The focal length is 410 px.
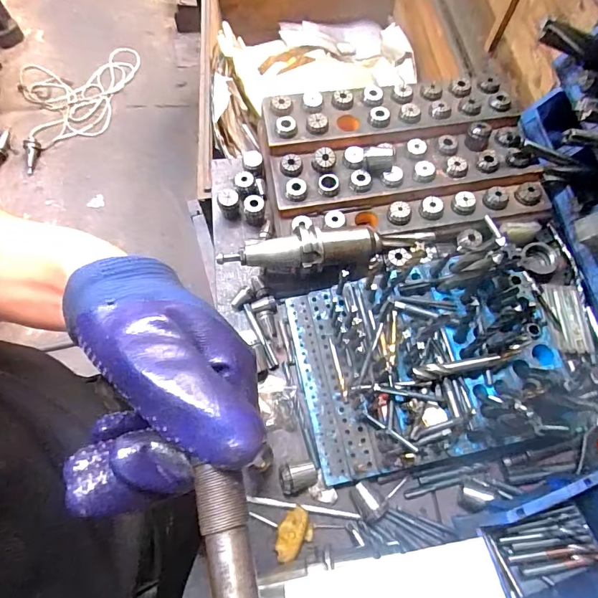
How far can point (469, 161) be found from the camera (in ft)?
1.854

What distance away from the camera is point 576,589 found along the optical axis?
1.305 ft

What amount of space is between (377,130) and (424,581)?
1.779 ft

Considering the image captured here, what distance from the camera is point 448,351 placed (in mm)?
482

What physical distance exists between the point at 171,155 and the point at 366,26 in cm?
81.4

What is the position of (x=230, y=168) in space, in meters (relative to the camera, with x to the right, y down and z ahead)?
(-0.104, -0.198, 0.623)

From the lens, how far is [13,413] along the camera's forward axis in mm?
275

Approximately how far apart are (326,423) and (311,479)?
2.53 inches

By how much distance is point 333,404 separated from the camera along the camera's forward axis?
1.609ft

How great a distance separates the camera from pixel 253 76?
1.085 meters

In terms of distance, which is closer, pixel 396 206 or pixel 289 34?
pixel 396 206

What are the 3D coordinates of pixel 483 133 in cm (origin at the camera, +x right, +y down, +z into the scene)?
(25.9, -23.2, 57.5)

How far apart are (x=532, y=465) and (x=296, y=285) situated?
0.359m

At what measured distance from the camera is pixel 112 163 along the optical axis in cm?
160.7

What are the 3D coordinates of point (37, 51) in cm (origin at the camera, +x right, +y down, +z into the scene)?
(-109.7, -103.9, 172.0)

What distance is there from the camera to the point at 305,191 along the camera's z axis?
21.71 inches

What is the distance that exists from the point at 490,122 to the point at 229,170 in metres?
0.384

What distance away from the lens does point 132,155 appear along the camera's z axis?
1598 mm

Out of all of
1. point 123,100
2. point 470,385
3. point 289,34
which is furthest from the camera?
point 123,100

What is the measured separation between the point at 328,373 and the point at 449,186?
306 mm

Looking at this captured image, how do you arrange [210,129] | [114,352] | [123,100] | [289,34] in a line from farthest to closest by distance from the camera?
1. [123,100]
2. [289,34]
3. [210,129]
4. [114,352]

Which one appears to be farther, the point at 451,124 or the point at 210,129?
the point at 210,129

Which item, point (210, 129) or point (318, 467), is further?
point (210, 129)
